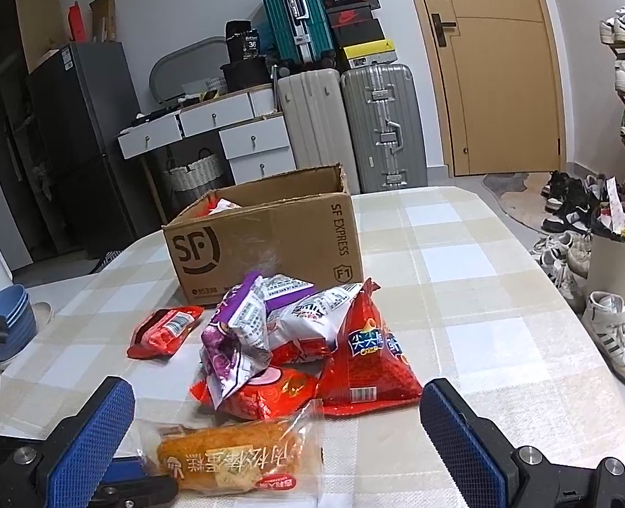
(1) Measure the surface at (323, 143) to the surface at (328, 396), straight line. Measure in m.
Solution: 1.68
(2) What's the range from the camera to the surface at (287, 429)? Measure in m.
Solution: 0.20
(3) How much distance lies between the surface at (322, 148) and the surface at (56, 149), point to point? Measure in m.
Solution: 1.80
(4) What depth does the camera see the surface at (60, 92) at? Measure in m.
Solution: 1.63
(5) Estimate how far from the lens the surface at (56, 149) is. Measure in m.
Solution: 1.85
